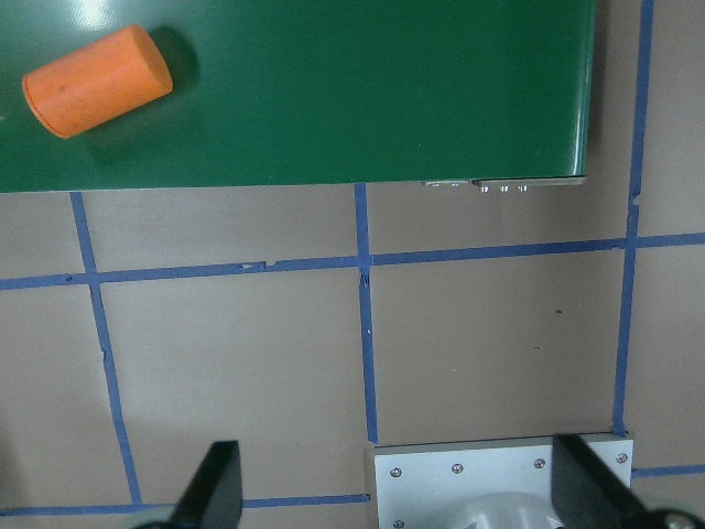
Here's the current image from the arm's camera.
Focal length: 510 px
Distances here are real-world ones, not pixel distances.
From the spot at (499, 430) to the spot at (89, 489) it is 42.1 cm.
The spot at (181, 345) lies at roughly 48.2 cm from the camera.
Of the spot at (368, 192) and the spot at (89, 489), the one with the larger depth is the spot at (89, 489).
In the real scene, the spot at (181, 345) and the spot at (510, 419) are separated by 32.5 cm, point to point.
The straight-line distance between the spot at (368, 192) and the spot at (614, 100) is 21.6 cm.
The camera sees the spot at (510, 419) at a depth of 50.1 cm.
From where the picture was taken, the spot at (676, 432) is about 50.5 cm away.
